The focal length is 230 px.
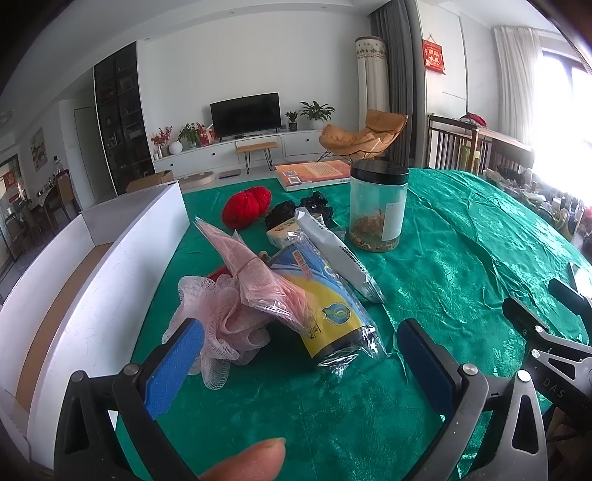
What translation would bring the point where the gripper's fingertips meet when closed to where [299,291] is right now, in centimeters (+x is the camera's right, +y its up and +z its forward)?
(0.0, 0.7, 4.5)

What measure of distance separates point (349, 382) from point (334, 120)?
10.417 feet

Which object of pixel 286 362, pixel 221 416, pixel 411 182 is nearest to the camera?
pixel 221 416

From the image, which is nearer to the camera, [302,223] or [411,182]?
[302,223]

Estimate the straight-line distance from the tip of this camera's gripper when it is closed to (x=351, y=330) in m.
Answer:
0.06

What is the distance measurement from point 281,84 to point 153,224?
294.7cm

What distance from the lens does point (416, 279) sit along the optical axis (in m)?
0.28

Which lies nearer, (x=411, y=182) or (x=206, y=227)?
(x=206, y=227)

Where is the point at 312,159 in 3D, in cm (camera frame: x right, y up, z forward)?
(17.2, 123.2, 276.9)

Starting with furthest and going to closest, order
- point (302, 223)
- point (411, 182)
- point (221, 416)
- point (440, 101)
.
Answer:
1. point (440, 101)
2. point (411, 182)
3. point (302, 223)
4. point (221, 416)

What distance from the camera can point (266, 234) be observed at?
0.36 meters

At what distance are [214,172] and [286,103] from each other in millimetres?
1300

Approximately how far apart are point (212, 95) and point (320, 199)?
9.633ft

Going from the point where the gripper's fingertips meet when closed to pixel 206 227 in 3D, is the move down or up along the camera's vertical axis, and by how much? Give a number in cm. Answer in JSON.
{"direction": "up", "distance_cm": 6.9}

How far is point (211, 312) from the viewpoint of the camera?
0.579 feet

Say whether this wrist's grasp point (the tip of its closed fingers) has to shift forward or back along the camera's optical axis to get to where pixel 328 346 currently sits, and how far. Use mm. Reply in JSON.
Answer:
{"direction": "forward", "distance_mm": 32}

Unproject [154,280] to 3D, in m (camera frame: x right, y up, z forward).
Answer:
(-0.218, -0.038, 0.292)

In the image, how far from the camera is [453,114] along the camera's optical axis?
191.6 centimetres

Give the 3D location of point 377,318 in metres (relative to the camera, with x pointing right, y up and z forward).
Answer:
(0.087, -0.071, 0.240)

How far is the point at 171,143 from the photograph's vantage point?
8.217ft

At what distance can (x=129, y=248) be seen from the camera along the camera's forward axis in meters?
0.24

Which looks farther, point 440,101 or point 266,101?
point 266,101

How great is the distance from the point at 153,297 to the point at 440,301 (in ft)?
1.30

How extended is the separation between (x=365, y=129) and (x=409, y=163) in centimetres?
71.1

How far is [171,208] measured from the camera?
0.37 m

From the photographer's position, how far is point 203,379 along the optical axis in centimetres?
17.2

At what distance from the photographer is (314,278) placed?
19.4cm
